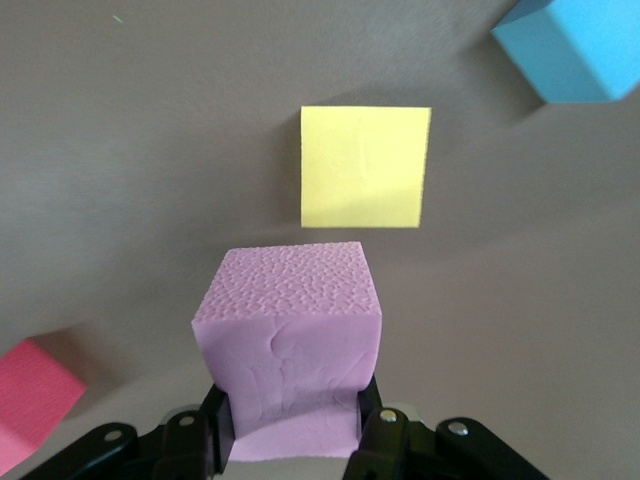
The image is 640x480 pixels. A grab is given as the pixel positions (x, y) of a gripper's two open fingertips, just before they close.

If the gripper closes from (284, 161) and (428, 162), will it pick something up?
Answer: Yes

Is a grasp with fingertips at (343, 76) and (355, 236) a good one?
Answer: Yes

